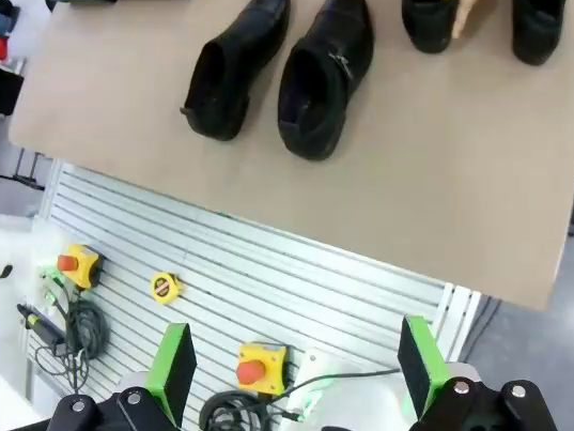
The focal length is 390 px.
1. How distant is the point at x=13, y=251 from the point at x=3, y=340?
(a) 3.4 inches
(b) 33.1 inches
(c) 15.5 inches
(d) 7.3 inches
c
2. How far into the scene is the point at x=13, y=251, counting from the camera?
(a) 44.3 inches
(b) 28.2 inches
b
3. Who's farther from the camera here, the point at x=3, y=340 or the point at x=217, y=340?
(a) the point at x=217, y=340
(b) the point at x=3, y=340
b
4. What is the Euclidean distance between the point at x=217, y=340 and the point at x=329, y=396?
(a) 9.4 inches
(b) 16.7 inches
a
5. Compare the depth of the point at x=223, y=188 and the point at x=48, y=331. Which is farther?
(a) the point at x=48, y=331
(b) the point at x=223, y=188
a
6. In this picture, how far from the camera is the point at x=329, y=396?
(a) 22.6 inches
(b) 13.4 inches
a
